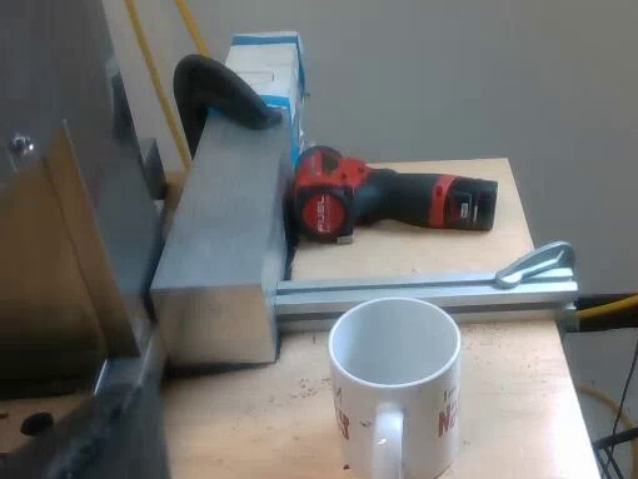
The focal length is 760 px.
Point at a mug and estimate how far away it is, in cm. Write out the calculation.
Pixel: (394, 390)
Edge pixels: (334, 409), (458, 409)
Span in the image = 458 - 334 = 124 px
Actual span ≈ 7.7 cm
Depth = focal length * actual span / span in the image = 760 * 7.7 / 124 = 47.2 cm
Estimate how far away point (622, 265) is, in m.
1.605
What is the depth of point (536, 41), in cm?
131.0
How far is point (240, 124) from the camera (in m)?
0.737
